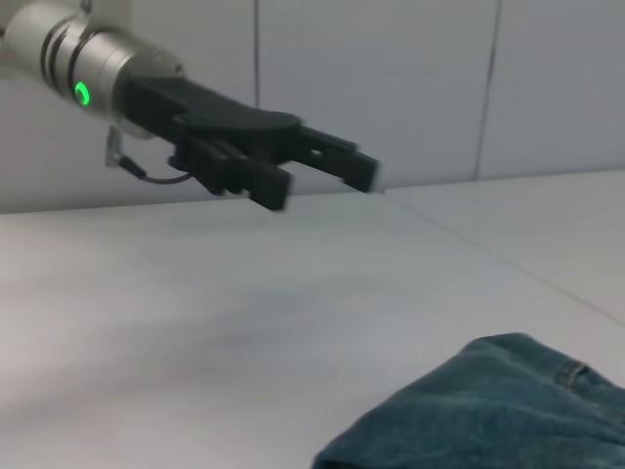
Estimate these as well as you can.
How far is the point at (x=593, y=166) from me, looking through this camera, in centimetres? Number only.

114.0

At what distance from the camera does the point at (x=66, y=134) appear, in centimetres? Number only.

78.4

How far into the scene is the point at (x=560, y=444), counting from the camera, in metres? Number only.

0.367

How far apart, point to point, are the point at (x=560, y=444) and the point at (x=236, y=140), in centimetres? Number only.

27.2

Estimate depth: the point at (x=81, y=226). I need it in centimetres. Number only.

75.0

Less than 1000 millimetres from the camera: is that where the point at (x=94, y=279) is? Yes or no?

yes

